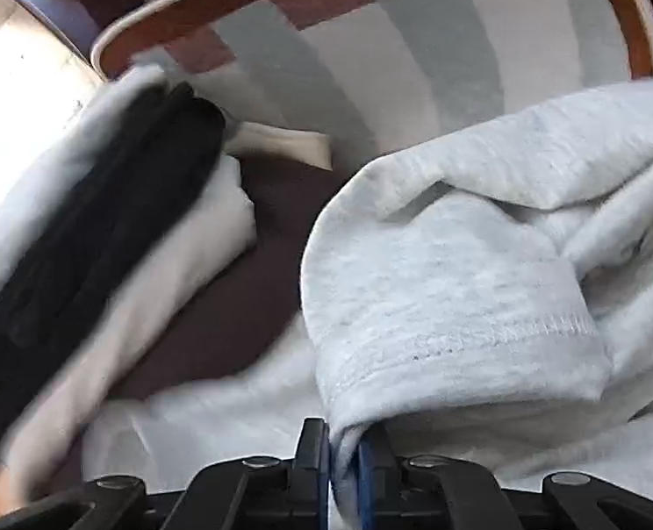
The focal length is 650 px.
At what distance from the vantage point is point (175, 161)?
1.547 ft

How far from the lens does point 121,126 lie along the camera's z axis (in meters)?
0.468

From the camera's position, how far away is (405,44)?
0.464 metres

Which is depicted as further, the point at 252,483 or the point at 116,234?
the point at 116,234

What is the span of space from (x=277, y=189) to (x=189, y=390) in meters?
0.165

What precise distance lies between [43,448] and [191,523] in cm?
41.0

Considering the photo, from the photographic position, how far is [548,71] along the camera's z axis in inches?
16.30

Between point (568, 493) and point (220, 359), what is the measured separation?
0.400 metres

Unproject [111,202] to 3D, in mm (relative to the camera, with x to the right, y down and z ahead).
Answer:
(-155, -46, 458)

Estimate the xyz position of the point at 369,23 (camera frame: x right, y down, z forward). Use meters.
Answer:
(0.031, -0.176, 0.460)

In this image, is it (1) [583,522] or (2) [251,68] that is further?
(2) [251,68]

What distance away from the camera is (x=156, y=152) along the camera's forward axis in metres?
0.469

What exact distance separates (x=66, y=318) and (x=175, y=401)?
3.81 inches

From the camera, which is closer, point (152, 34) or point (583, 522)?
point (583, 522)

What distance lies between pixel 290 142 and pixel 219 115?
65mm

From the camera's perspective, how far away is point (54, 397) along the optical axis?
17.02 inches

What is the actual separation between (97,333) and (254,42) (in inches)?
10.19

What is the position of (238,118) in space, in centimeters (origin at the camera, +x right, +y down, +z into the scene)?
(-7.9, -13.2, 58.3)

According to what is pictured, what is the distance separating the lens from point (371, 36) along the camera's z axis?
18.50 inches

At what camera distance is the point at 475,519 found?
0.257 ft

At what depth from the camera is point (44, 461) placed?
0.431m
